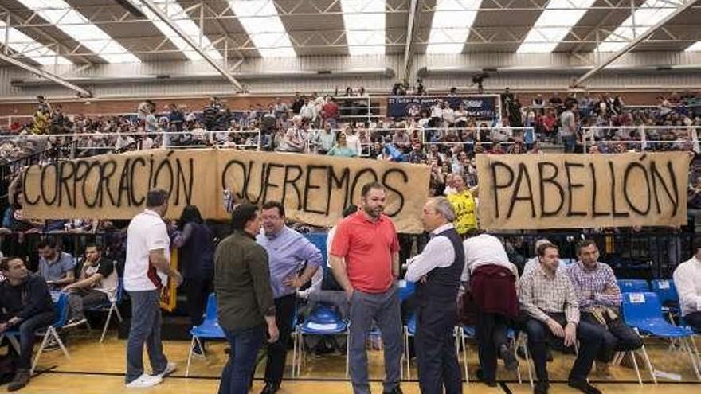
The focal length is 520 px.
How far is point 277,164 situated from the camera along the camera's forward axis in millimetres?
7230

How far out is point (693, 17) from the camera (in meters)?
19.9

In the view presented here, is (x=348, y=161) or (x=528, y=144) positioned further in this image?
(x=528, y=144)

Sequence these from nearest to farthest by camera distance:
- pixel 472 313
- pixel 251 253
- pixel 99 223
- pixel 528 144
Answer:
1. pixel 251 253
2. pixel 472 313
3. pixel 99 223
4. pixel 528 144

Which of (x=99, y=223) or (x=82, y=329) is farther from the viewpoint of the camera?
(x=99, y=223)

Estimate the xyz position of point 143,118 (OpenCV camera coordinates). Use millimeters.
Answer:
(-6773, -2584, 17078)

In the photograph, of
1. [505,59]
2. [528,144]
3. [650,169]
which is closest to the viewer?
[650,169]

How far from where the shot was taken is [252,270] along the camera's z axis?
13.0 feet

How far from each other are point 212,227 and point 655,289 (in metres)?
6.23

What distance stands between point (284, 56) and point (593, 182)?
771 inches

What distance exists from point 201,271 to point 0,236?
4.36 metres

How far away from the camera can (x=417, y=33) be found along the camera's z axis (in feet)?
68.5

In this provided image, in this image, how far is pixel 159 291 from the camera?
17.8 ft

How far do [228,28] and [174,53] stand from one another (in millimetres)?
4183

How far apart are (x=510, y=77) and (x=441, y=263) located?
2183cm

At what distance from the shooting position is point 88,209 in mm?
7699

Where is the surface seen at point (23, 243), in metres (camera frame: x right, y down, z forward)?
(-5.41, 0.76, 8.62)

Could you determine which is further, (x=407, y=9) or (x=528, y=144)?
(x=407, y=9)

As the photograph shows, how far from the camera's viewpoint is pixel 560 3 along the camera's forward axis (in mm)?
18625

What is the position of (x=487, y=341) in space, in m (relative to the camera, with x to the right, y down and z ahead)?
(1.43, 1.51, 5.44)

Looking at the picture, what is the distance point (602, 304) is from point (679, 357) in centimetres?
165

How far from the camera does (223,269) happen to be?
4059 mm

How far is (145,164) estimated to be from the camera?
748cm
